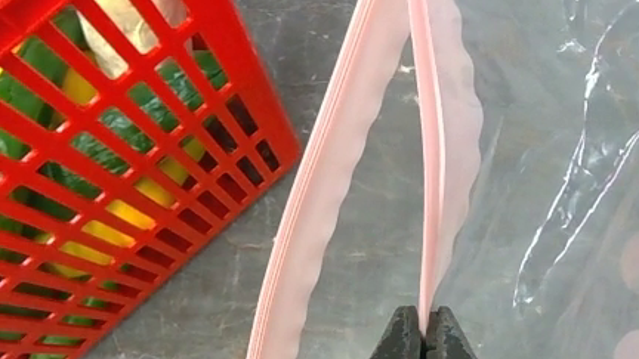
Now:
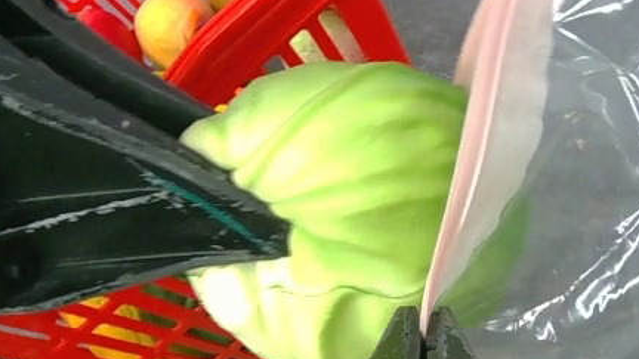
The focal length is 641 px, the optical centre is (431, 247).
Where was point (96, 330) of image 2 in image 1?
out of view
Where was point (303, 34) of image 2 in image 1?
out of view
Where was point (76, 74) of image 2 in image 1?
moved
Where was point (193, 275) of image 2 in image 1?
moved
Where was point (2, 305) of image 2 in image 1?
moved
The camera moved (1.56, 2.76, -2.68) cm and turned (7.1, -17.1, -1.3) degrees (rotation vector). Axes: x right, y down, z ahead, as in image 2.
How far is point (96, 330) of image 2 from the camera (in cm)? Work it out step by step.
Same point in image 1: out of view, so can't triangulate
Depth by eye ≈ 33.6 cm
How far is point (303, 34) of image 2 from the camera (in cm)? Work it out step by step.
Same point in image 1: out of view, so can't triangulate
Depth by eye ≈ 30.4 cm
